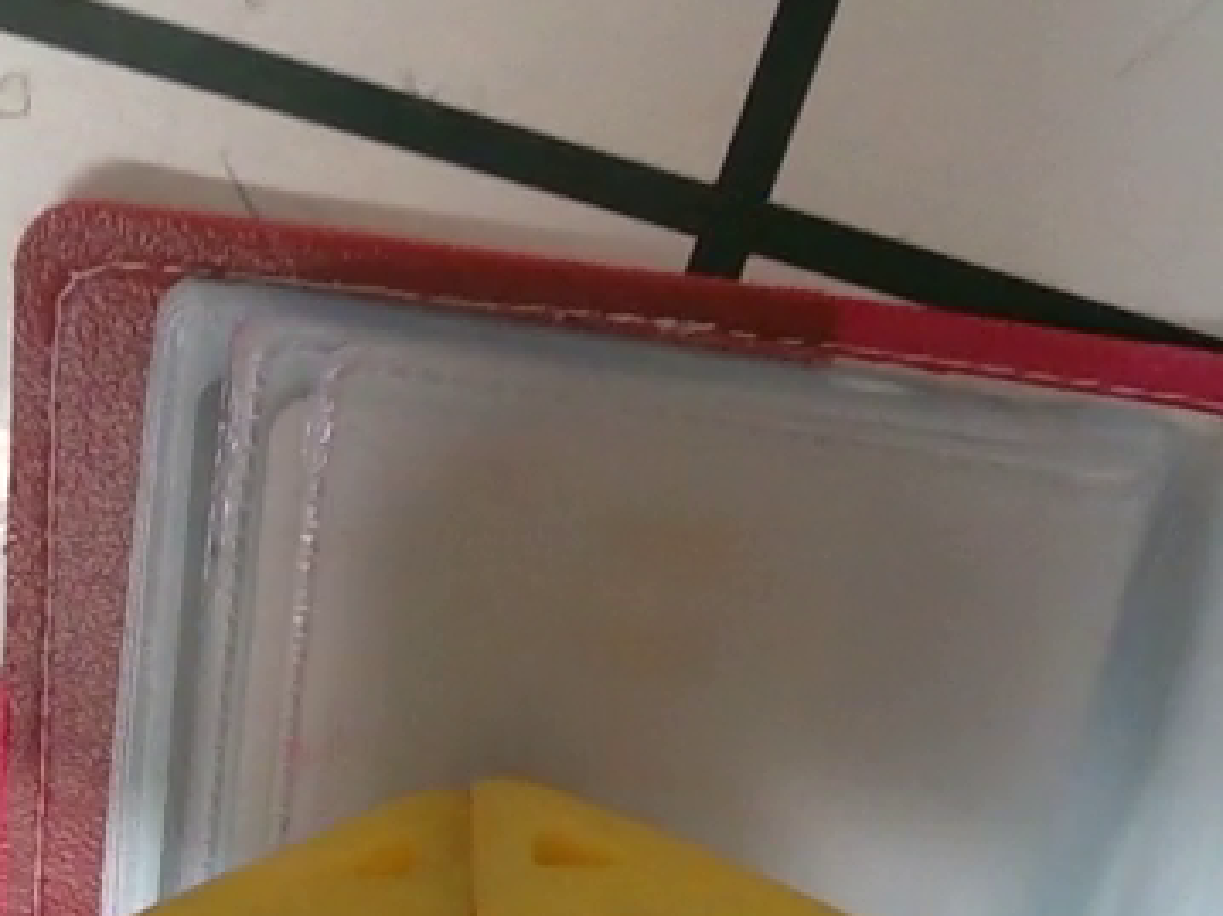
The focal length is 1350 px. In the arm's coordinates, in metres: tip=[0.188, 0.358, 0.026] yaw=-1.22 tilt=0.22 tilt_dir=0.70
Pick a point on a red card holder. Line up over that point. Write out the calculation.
Red card holder: pixel (69, 563)
Where the gripper would land: (477, 805)
Gap right in the picture: about -0.032 m
Gap up in the picture: about 0.016 m
Picture right, in the arm's axes = (cos(yaw), sin(yaw)) = (cos(-1.22), sin(-1.22)) = (0.344, -0.939)
Picture up, in the arm's axes = (-sin(yaw), cos(yaw)) = (0.939, 0.344)
Move = gap right * picture right + gap up * picture up = -0.032 * (0.344, -0.939) + 0.016 * (0.939, 0.344) = (0.004, 0.036) m
New position = tip + move = (0.188, 0.358) + (0.004, 0.036) = (0.192, 0.394) m
Distance to move = sqrt(0.004^2 + 0.036^2) = 0.036 m
Lined up before the move (within 0.02 m)? 0.036 >= 0.02, so no
